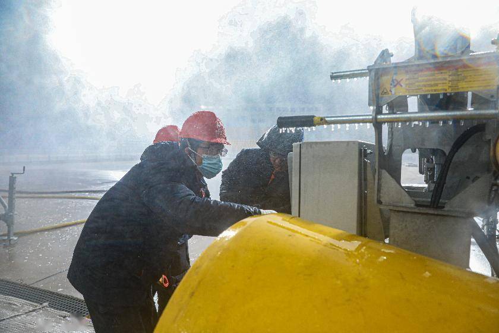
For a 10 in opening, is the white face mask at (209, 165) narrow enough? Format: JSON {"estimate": true}
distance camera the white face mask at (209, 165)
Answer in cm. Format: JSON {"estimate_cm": 216.0}
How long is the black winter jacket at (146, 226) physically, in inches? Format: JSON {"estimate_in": 30.9}
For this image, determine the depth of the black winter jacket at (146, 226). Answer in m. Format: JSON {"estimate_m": 1.795}
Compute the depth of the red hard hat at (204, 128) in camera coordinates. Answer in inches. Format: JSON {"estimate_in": 81.8}
